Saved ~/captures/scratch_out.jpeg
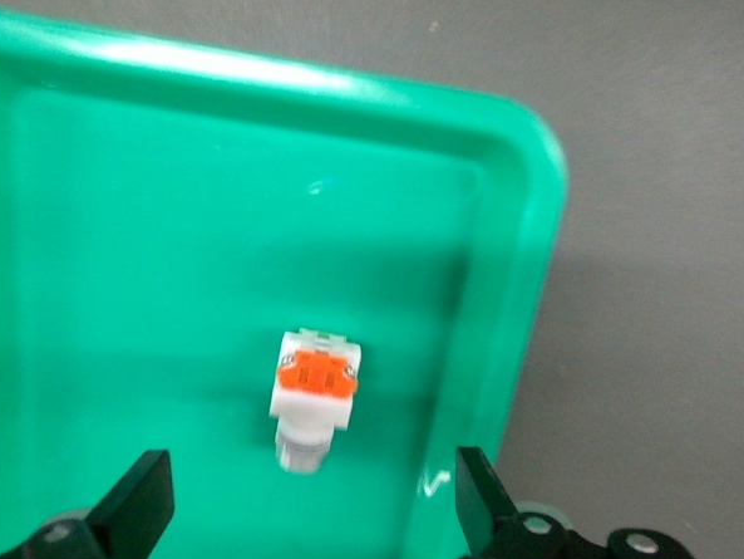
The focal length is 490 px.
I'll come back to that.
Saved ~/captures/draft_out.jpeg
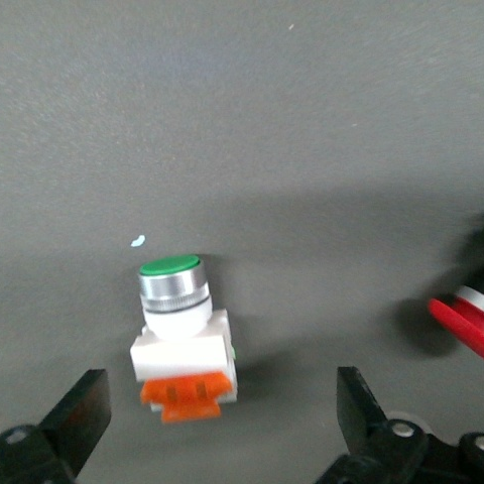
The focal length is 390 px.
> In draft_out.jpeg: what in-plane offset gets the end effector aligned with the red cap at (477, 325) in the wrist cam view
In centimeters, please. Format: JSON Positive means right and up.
{"right_cm": 10.0, "up_cm": 3.2}
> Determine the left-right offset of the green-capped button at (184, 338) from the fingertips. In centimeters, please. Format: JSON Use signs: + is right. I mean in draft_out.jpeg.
{"right_cm": -1.6}
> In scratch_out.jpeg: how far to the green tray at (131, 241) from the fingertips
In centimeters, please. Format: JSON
{"value_cm": 14.1}
